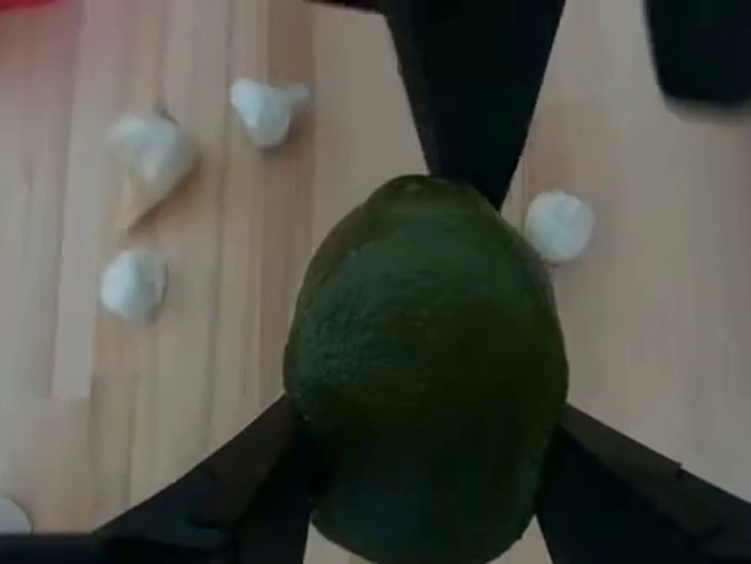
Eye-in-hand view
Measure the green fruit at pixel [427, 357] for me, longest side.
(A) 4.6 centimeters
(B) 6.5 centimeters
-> B
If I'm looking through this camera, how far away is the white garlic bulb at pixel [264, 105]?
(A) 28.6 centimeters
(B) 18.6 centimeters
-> A
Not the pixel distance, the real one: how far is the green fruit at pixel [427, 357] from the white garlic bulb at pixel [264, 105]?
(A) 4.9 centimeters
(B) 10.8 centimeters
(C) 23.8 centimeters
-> C
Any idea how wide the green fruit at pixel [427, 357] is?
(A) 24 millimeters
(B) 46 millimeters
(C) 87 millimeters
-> B
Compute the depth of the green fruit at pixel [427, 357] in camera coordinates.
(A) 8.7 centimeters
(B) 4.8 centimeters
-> A
